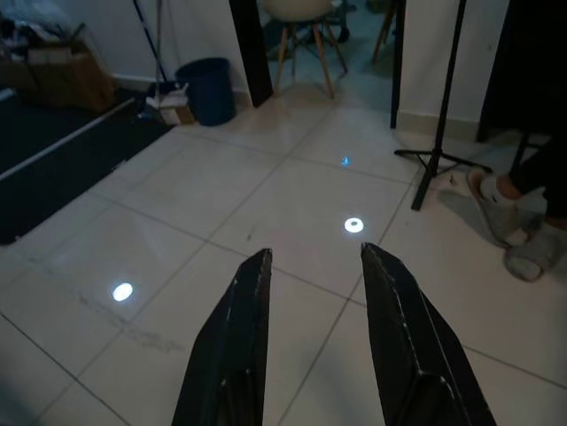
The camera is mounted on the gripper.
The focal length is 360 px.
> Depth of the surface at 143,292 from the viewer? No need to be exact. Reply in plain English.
114 cm.
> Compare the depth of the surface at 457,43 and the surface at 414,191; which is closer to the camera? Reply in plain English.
The surface at 457,43 is closer.
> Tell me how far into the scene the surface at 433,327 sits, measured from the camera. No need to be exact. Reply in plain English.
It's about 7 cm away.
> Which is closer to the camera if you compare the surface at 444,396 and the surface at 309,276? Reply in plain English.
That's the surface at 444,396.
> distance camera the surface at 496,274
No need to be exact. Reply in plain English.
About 102 cm from the camera.
